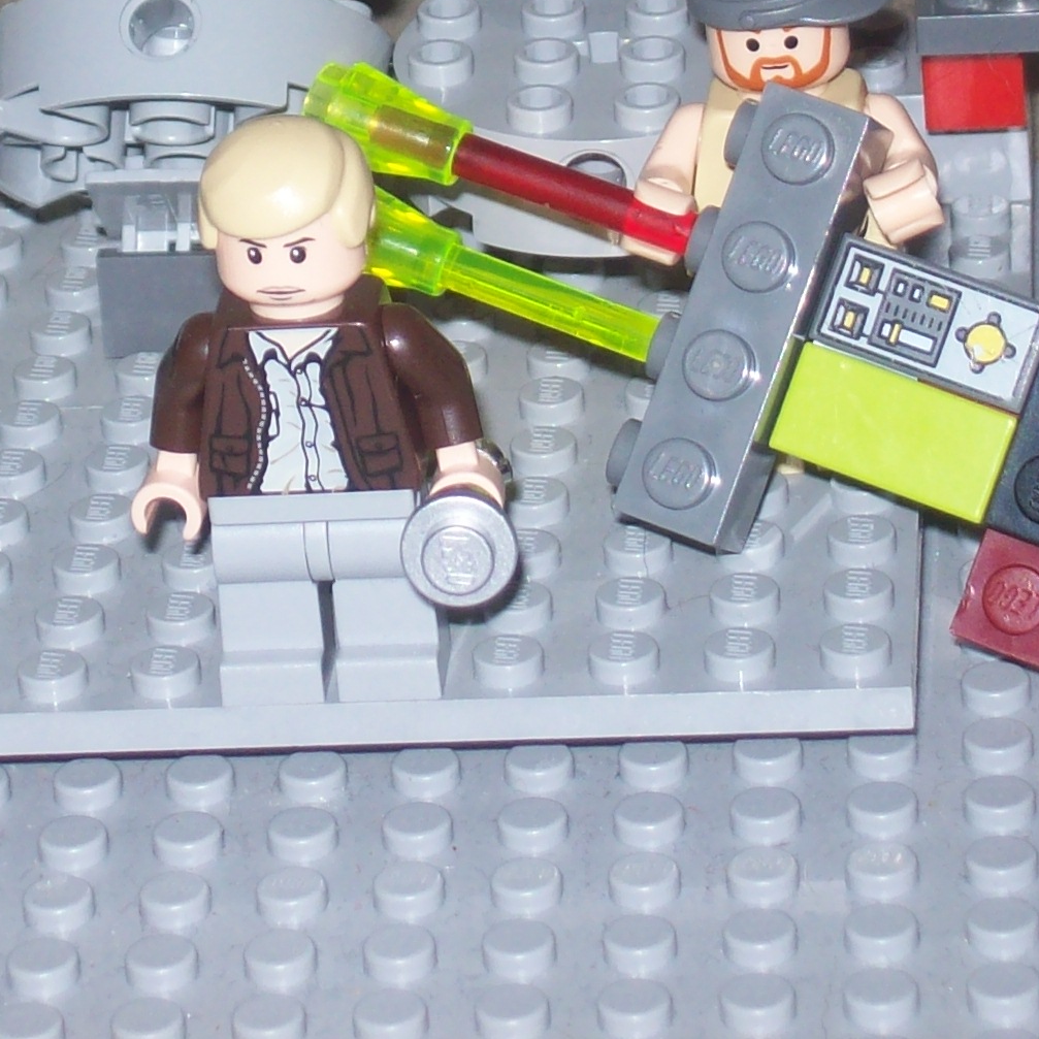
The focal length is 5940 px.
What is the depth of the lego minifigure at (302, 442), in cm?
40.5
